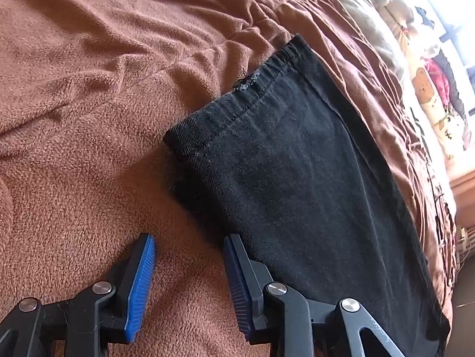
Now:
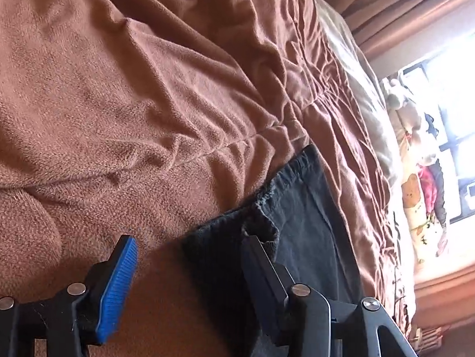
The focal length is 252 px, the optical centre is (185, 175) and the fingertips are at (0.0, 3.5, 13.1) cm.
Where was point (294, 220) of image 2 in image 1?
[297, 106]
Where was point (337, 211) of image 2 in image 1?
[346, 101]
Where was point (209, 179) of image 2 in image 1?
[173, 90]
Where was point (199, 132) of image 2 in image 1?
[149, 48]
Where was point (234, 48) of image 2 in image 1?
out of view
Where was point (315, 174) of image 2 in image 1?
[309, 63]
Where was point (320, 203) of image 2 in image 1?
[323, 93]
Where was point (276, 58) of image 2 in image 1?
out of view
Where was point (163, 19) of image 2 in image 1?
out of view
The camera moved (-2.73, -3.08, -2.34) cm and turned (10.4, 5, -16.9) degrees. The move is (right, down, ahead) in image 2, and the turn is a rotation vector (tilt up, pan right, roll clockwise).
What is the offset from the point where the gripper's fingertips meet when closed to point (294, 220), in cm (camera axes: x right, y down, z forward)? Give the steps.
Match in image 1: (297, 106)
Lens distortion: too large to triangulate
Depth ≈ 22.8 cm
Right of the camera ≈ 10.7 cm
Down from the camera ≈ 4.4 cm
Offset = (right, down, depth) - fingertips = (10.7, 4.4, 22.8) - (0.0, 3.5, 13.1) = (10.7, 0.9, 9.7) cm
Is that point where the fingertips would close? no
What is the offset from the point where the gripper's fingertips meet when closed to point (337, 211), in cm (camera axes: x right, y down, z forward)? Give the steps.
Match in image 1: (346, 101)
Lens distortion: too large to triangulate
Depth ≈ 26.9 cm
Right of the camera ≈ 18.8 cm
Down from the camera ≈ 4.4 cm
Offset = (right, down, depth) - fingertips = (18.8, 4.4, 26.9) - (0.0, 3.5, 13.1) = (18.8, 0.9, 13.8) cm
Is that point where the fingertips would close? no
